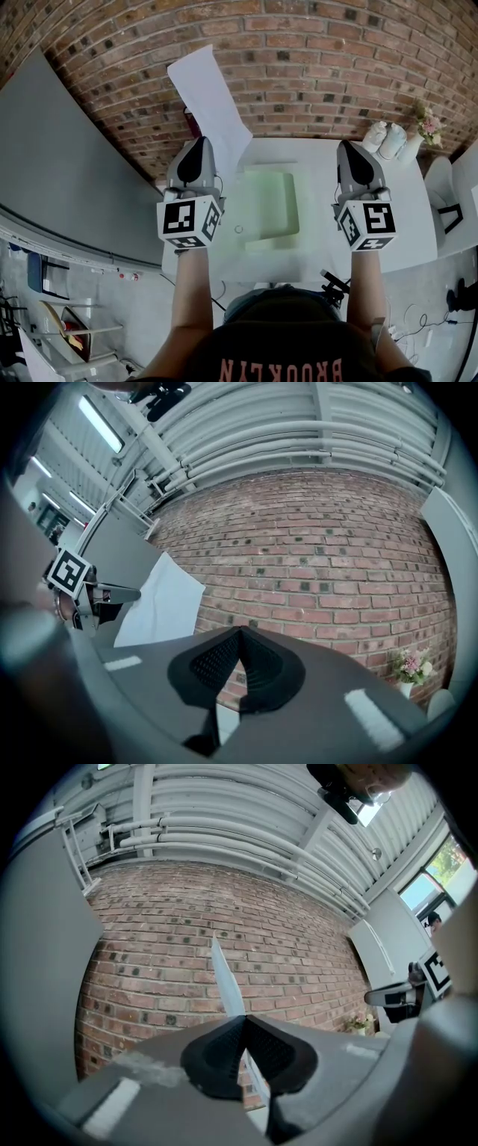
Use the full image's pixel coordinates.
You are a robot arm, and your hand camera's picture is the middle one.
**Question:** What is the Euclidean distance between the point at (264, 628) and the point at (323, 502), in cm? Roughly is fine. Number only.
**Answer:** 79

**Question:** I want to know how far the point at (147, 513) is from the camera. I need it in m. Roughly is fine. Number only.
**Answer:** 1.63

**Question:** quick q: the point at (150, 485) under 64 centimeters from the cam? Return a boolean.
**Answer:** false

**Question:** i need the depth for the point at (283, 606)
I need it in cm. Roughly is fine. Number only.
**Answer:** 42

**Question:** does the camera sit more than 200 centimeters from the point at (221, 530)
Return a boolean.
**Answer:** false

